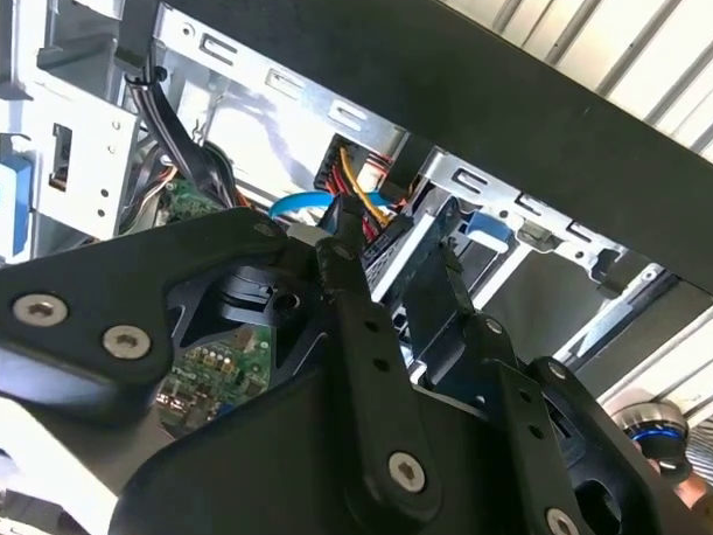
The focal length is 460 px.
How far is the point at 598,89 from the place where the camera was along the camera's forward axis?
29.3 cm

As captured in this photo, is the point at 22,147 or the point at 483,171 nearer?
the point at 483,171

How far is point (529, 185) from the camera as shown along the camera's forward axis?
15.2cm

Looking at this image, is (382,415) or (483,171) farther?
(483,171)

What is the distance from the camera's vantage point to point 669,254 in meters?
0.160

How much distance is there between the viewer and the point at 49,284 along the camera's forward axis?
0.072 metres

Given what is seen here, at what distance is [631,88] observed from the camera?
290mm

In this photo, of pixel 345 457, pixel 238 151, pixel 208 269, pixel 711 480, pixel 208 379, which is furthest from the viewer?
pixel 711 480

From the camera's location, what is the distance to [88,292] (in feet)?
0.243

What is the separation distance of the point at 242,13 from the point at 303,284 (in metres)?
0.082

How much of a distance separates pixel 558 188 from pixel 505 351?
0.212 feet

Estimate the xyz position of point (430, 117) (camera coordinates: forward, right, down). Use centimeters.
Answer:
(14.4, 2.3, -4.7)

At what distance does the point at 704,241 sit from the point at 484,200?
0.249ft

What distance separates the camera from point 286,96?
149mm

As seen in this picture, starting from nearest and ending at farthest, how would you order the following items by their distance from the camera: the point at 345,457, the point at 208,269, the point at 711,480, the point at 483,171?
the point at 345,457, the point at 208,269, the point at 483,171, the point at 711,480

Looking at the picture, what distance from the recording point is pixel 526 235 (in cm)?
18.7

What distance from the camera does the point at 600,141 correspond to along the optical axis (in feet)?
0.465

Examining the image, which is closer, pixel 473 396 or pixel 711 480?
pixel 473 396

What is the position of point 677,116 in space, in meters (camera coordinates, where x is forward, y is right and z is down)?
(0.296, 0.209, -0.098)

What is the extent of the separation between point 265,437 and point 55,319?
35mm

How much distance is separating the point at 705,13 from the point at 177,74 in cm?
30.5

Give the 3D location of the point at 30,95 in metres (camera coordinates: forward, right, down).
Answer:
(0.166, -0.117, -0.062)

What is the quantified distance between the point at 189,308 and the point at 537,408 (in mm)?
74
